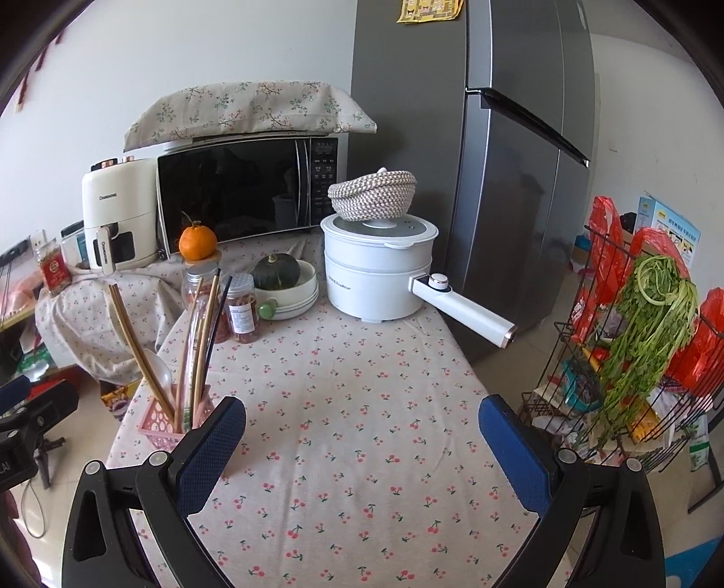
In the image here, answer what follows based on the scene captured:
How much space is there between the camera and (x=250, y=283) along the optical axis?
0.438m

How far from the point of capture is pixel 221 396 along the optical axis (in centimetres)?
37.8

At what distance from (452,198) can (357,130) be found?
28.1 centimetres

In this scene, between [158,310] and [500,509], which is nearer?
[500,509]

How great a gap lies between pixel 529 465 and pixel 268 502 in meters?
0.296

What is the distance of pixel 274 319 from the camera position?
0.531 meters

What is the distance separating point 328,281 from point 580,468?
54.3 cm

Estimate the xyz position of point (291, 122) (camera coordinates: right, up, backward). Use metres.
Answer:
(-0.164, 0.442, -0.501)

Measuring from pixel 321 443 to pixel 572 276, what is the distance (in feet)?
7.609

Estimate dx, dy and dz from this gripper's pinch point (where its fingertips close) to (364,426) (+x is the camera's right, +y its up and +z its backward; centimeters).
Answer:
(-0.1, -11.1, -23.0)

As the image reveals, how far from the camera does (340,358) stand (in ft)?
1.548

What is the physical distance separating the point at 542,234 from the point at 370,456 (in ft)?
2.774

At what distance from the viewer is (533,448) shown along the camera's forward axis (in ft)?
0.225

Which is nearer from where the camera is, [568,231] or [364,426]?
[364,426]

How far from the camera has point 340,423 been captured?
0.362 meters

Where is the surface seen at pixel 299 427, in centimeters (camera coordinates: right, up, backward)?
(-8.7, -14.8, -35.1)

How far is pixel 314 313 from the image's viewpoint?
57.7cm

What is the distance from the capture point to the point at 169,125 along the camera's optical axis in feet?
1.168

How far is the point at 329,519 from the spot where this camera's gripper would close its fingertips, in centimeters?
21.9

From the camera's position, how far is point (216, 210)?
547 mm

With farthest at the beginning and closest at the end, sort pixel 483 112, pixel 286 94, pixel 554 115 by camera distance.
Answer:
pixel 554 115
pixel 286 94
pixel 483 112

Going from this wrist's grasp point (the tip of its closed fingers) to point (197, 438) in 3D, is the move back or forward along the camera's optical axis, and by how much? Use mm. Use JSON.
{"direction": "back", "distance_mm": 56}

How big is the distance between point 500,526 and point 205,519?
336 millimetres

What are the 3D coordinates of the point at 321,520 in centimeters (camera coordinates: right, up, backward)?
(-4.7, -22.0, -24.2)

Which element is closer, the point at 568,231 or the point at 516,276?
the point at 516,276

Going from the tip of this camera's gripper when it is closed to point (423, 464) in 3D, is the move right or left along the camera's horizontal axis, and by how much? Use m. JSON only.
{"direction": "right", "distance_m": 0.073}

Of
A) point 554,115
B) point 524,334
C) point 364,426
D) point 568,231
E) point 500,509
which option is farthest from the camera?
point 524,334
